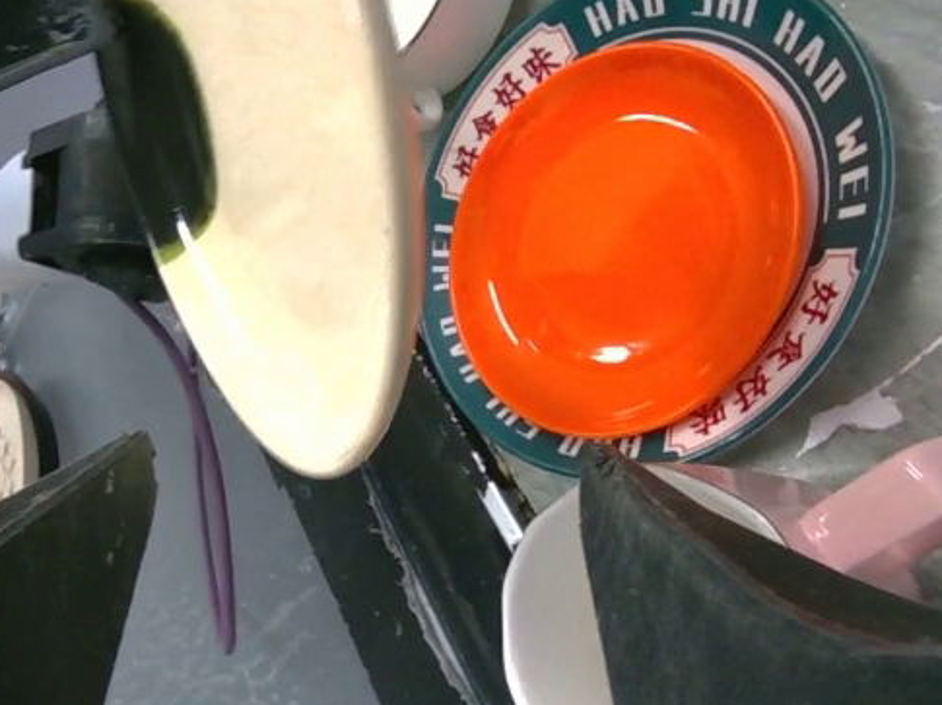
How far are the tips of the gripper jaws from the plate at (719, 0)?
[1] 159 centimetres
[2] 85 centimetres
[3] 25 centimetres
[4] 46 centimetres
3
